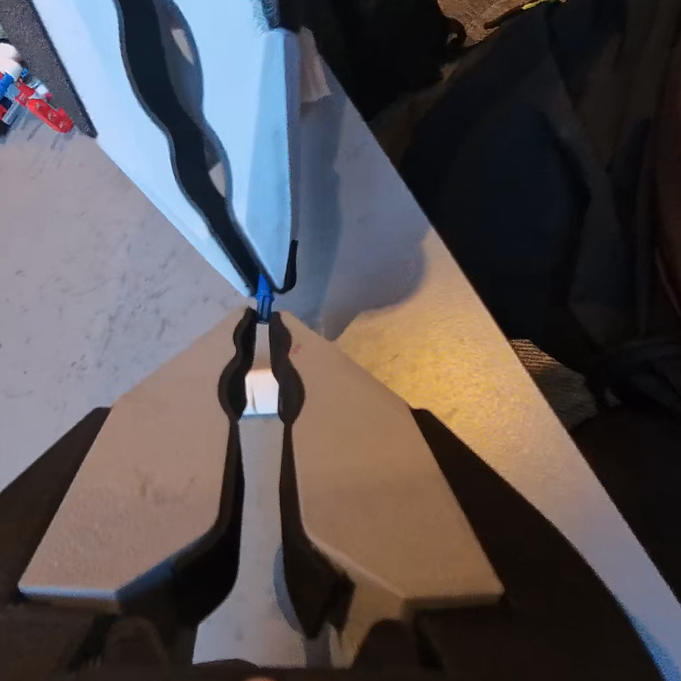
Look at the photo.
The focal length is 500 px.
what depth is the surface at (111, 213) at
The z-distance from the camera to the surface at (111, 213) is 23.7 centimetres.
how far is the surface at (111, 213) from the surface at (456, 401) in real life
The actual distance between the surface at (456, 401) and the surface at (111, 213) is close to 19.0 centimetres.
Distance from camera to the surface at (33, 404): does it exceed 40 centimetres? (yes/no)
No
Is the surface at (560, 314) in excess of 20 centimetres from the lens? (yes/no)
Yes
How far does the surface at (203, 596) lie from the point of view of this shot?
From where the picture was taken, the surface at (203, 596) is about 6.9 centimetres away.
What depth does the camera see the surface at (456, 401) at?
The distance from the camera to the surface at (456, 401) is 14.6 centimetres.
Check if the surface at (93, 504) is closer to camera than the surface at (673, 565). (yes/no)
Yes
